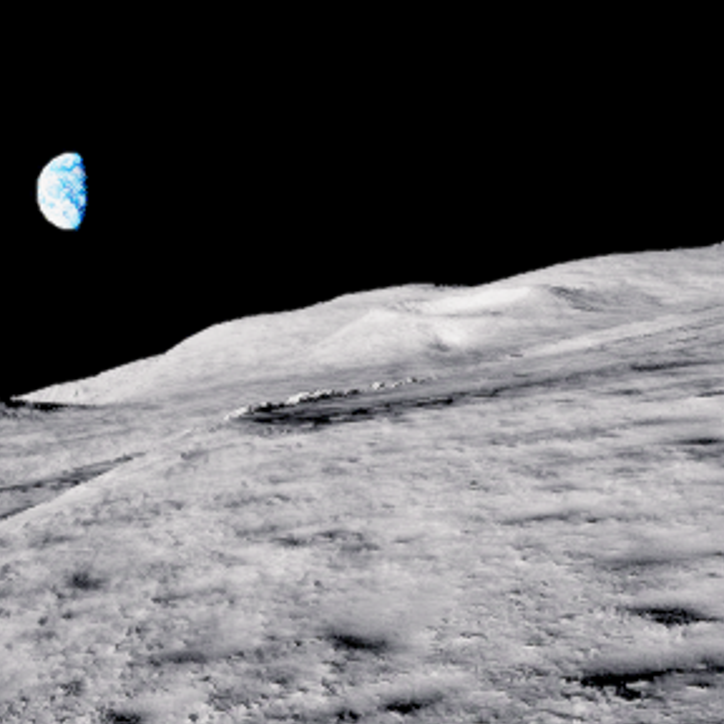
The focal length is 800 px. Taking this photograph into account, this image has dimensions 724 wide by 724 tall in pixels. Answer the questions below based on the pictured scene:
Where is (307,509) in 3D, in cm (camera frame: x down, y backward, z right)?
(224, -1162, -80)

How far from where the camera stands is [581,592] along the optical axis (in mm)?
6350

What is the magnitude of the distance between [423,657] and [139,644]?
3298 mm

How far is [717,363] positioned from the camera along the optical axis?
50.2 feet

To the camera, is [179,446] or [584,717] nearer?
[584,717]

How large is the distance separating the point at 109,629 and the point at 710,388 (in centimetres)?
967

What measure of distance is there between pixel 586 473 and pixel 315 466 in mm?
5861

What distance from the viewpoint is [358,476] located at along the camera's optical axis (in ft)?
42.4

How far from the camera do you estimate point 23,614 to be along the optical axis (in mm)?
9910

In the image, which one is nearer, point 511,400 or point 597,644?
point 597,644

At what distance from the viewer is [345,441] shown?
53.0 ft

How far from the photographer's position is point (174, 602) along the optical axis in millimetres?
8855

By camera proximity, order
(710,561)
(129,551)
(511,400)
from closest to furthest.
1. (710,561)
2. (129,551)
3. (511,400)

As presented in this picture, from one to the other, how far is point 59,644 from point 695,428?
8.39 metres

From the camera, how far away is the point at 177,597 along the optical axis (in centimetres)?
904

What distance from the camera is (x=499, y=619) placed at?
6162mm

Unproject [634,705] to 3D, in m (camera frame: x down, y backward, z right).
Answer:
(1.94, -4.29, 1.53)

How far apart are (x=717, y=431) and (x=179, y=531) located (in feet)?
26.0

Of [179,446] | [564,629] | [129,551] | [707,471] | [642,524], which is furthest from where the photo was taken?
[179,446]

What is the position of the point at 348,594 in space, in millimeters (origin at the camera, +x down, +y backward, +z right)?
(2338, -7676, -139)

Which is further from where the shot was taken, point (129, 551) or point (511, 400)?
point (511, 400)

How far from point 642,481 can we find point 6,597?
8754 millimetres

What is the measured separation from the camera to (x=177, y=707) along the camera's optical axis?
19.2 ft
